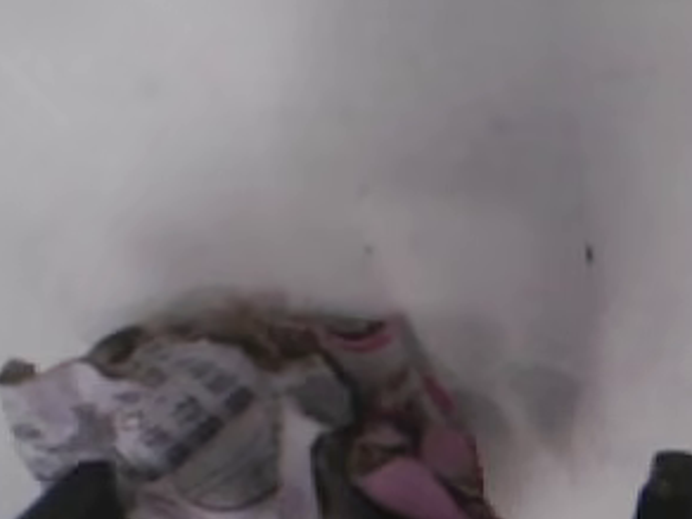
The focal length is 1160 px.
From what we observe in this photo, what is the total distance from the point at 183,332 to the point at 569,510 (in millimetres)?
52

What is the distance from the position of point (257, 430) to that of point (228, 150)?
31 mm

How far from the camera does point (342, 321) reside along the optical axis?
13.2cm

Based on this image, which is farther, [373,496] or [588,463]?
[588,463]

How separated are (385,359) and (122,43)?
0.04 metres

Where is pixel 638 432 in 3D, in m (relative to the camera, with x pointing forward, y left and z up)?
(0.137, -0.035, -0.020)

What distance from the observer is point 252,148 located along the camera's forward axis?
125 mm

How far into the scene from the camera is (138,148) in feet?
0.41

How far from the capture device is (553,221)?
0.419 feet

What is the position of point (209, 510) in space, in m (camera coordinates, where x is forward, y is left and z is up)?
(0.131, 0.015, -0.028)

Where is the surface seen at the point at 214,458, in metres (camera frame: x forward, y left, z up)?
(0.128, 0.014, -0.022)

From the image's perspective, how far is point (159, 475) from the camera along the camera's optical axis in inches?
5.02

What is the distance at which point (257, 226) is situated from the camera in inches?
5.05

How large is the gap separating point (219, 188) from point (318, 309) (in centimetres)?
1.8

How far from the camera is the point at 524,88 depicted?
0.12 m

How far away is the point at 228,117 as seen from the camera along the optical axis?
0.407 feet

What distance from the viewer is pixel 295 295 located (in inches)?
5.17

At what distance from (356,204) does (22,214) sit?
0.04 meters
